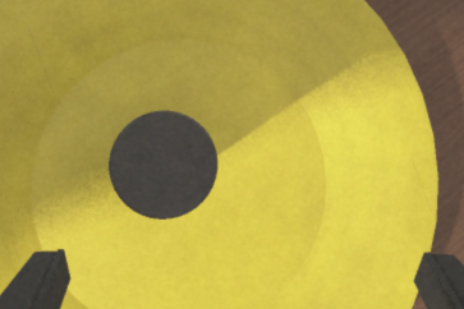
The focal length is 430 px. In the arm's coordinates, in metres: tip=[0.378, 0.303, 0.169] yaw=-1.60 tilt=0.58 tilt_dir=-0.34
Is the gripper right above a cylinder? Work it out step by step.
Cylinder: pixel (162, 165)
Where the gripper would land: (192, 208)
Error right in the picture ~ -0.021 m
Error up in the picture ~ 0.026 m
Picture right, in the arm's axes = (cos(yaw), sin(yaw)) = (cos(-1.60), sin(-1.60)) = (-0.029, -1.000)
Picture up, in the arm's axes = (-sin(yaw), cos(yaw)) = (1.000, -0.029)
Move = error right * picture right + error up * picture up = -0.021 * (-0.029, -1.000) + 0.026 * (1.000, -0.029) = (0.027, 0.020) m
Target = tip + move = (0.378, 0.303) + (0.027, 0.020) = (0.405, 0.323) m
Distance to move = sqrt(0.027**2 + 0.020**2) = 0.034 m
Lined up (within 0.02 m)? 0.034 >= 0.02, so no
